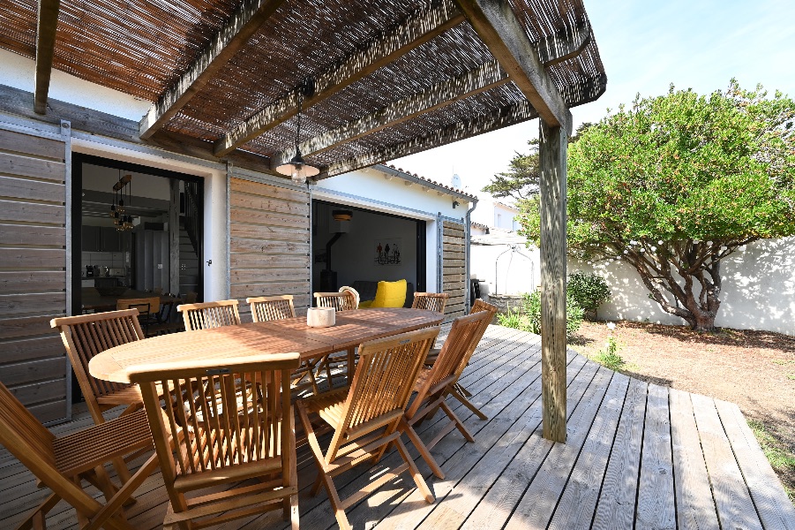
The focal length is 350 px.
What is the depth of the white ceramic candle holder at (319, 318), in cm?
249.4
